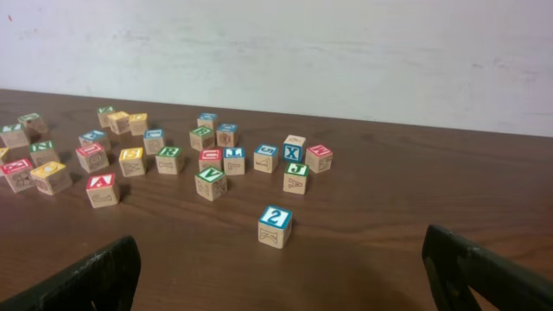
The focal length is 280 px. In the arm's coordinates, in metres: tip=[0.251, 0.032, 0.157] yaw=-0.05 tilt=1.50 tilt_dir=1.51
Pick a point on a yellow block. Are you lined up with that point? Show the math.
Yellow block: at (53, 167)
Spot straight below the gripper: below the image
Offset right in the image ≈ -0.289 m
Offset up in the image ≈ 0.246 m
Image right, in the arm's axes = (cos(yaw), sin(yaw)) = (cos(-0.05), sin(-0.05)) = (0.999, -0.050)
Image up, in the arm's axes = (-sin(yaw), cos(yaw)) = (0.050, 0.999)
Move = offset right × image right + offset up × image up = -0.289 × (0.999, -0.050) + 0.246 × (0.050, 0.999) = (-0.276, 0.260) m
Goal = tip + move = (0.251, 0.032) + (-0.276, 0.260) = (-0.025, 0.292) m
Length of the move = √((-0.276)² + 0.260²) = 0.379 m
Lined up (within 0.02 m)? 0.379 ≥ 0.02, so no
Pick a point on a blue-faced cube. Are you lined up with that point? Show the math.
Blue-faced cube: at (265, 155)
Spot straight below the gripper: below the image
Offset right in the image ≈ -0.009 m
Offset up in the image ≈ 0.295 m
Image right, in the arm's axes = (cos(yaw), sin(yaw)) = (cos(-0.05), sin(-0.05)) = (0.999, -0.050)
Image up, in the arm's axes = (-sin(yaw), cos(yaw)) = (0.050, 0.999)
Move = offset right × image right + offset up × image up = -0.009 × (0.999, -0.050) + 0.295 × (0.050, 0.999) = (0.006, 0.295) m
Goal = tip + move = (0.251, 0.032) + (0.006, 0.295) = (0.257, 0.327) m
Length of the move = √(0.006² + 0.295²) = 0.295 m
Lined up (within 0.02 m)? 0.295 ≥ 0.02, so no
